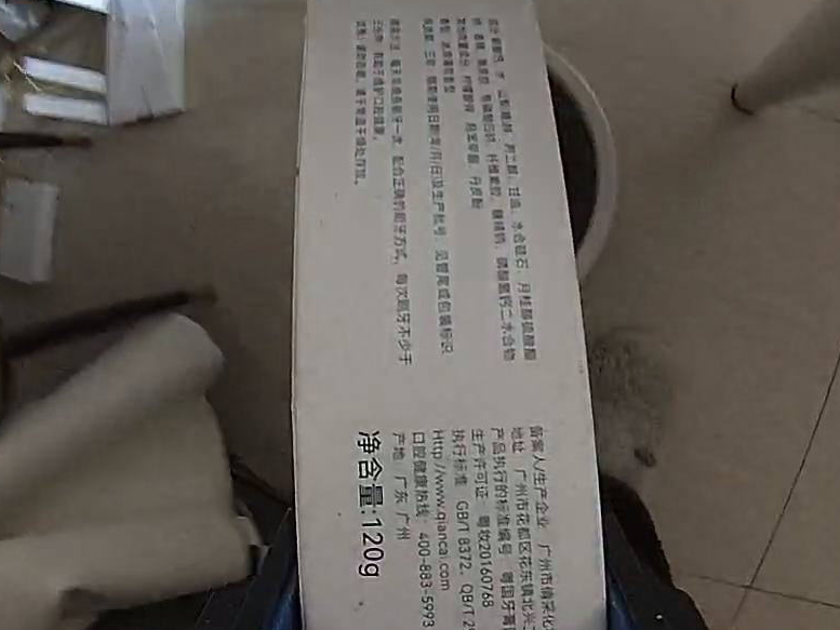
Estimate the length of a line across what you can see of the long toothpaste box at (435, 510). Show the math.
Actual size ≈ 4.6 cm
Opposite edges: (296, 518), (599, 501)
Apparent size = √((599 - 296)² + (518 - 501)²) = 303 px
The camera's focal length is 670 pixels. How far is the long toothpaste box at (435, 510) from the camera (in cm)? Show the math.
Distance = focal length × actual size / apparent size = 670 × 4.6 / 303 = 10.2 cm
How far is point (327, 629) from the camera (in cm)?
9.2
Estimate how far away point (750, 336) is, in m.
0.716
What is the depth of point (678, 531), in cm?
78.3
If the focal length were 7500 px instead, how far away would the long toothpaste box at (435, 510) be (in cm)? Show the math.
Distance = focal length × actual size / apparent size = 7500 × 4.6 / 303 = 113.9 cm
